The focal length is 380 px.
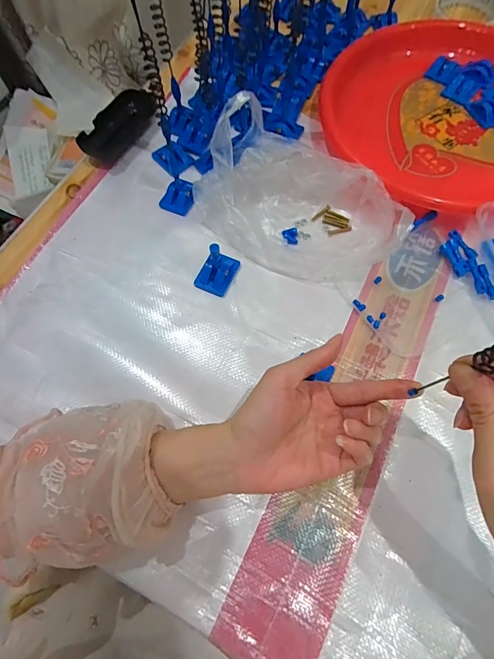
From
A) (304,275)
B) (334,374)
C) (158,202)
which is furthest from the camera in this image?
(158,202)

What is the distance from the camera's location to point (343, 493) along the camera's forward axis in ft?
1.026

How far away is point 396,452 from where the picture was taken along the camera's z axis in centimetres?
32.4

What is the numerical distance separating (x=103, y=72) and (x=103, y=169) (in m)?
0.759

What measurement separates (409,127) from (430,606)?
0.495 m

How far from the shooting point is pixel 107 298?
1.281 ft

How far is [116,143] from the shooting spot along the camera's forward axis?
0.471 m

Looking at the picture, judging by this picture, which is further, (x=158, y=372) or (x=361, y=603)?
(x=158, y=372)

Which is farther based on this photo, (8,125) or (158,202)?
(8,125)

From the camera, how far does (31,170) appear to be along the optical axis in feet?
3.478

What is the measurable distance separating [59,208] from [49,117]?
0.858 metres

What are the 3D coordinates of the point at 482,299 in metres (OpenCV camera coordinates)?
(0.234, -0.030, 0.382)

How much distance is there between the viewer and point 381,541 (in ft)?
0.979

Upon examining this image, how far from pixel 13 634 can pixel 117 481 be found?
0.134 metres

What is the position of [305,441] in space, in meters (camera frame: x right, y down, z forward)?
(0.045, 0.087, 0.299)

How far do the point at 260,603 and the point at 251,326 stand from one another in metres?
0.226

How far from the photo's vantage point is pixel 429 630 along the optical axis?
0.911 feet

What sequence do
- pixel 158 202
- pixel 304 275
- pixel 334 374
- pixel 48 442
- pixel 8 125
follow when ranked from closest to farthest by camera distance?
pixel 48 442 → pixel 334 374 → pixel 304 275 → pixel 158 202 → pixel 8 125

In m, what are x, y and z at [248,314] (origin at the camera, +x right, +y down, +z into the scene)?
(0.001, -0.015, 0.383)

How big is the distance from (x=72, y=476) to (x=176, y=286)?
208mm

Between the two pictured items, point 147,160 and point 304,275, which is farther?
point 147,160

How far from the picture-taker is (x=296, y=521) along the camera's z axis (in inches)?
12.08

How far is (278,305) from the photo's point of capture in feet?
1.263
